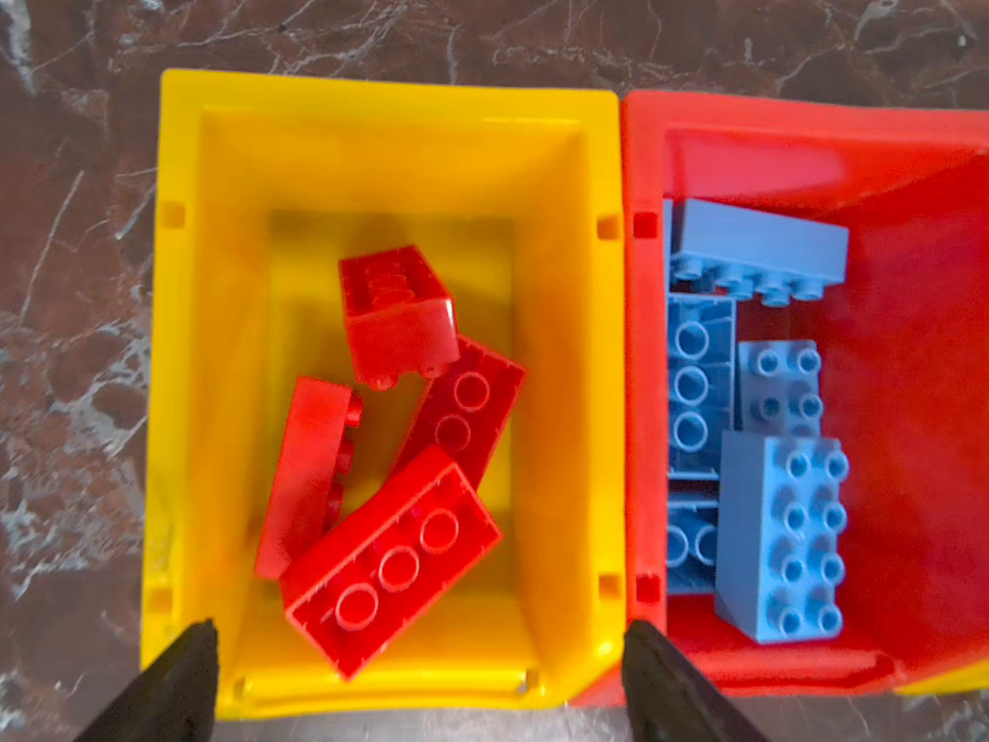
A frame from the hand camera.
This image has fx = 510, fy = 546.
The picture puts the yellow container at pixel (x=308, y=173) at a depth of seventeen centimetres.
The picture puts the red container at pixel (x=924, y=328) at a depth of seventeen centimetres.
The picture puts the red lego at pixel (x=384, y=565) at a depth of sixteen centimetres.
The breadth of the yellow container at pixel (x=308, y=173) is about twelve centimetres.
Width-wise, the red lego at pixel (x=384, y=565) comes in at four centimetres.
